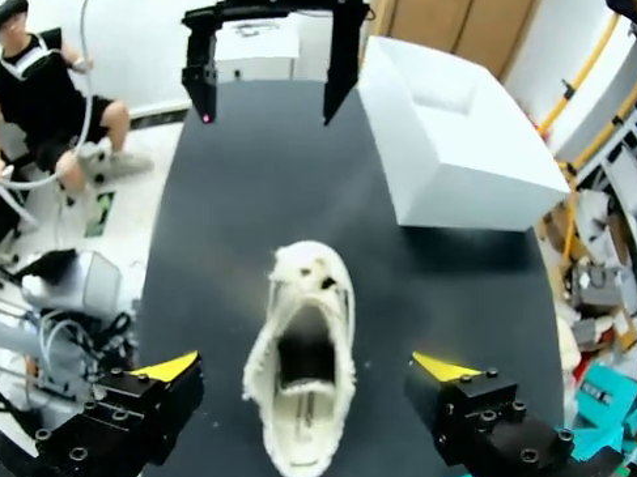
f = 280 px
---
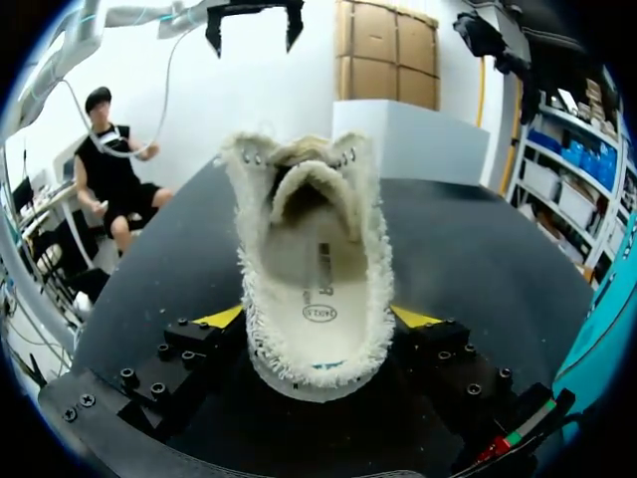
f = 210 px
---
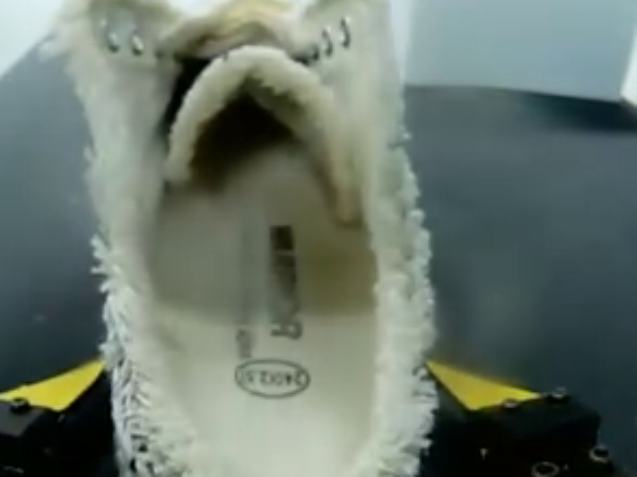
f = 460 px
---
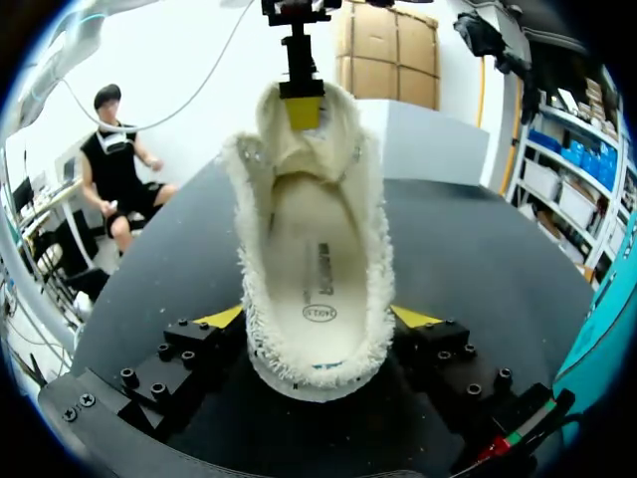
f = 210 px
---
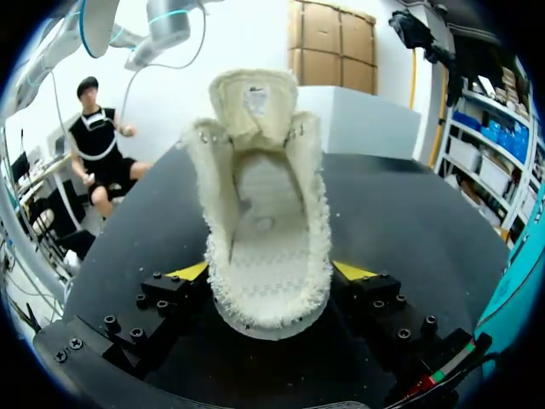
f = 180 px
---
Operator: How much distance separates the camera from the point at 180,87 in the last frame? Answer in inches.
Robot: Roughly 45.3 inches.
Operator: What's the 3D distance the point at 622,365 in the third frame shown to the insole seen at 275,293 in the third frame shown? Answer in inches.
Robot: Roughly 5.3 inches.
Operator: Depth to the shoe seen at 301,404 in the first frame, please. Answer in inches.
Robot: Roughly 10.1 inches.
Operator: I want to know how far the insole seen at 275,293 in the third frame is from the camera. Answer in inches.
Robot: Roughly 4.7 inches.
